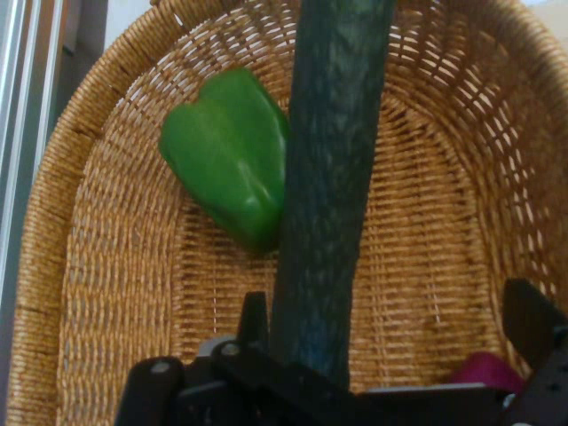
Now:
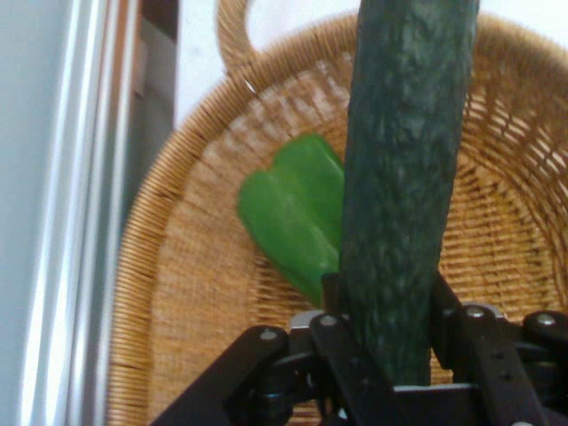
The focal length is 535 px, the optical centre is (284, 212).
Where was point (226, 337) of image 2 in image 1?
[148, 285]
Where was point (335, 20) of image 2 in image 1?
out of view
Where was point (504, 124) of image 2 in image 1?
[434, 66]
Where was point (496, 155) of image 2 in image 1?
[426, 98]
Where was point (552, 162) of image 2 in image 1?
[479, 103]
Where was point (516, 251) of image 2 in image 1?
[442, 192]
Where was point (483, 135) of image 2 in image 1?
[414, 78]
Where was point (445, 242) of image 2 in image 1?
[373, 184]
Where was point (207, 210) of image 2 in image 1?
[129, 152]
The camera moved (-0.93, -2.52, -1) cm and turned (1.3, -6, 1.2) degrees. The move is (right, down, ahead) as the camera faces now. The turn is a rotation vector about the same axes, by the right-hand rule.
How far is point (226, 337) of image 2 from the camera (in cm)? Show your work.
Match in image 1: (148, 285)
Lens distortion: small
Corrected for the turn = (148, 285) rotated by (-1.3, 6, -1.2) degrees = (208, 298)
Disparity in y = 298 - 337 = -39 px
Pixels from centre = 298 - 212 = 86 px
Depth = (focal length × move down - pixels from centre × move ahead) / disparity = (535 × (-2.52) - 86 × (-1)) / (-39) = (-1348.2 - (-86)) / (-39) = -1262.2 / (-39) = 32.4 cm
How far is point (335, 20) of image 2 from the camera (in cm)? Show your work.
Match in image 1: out of view, so can't triangulate
Depth by eye ≈ 27.6 cm
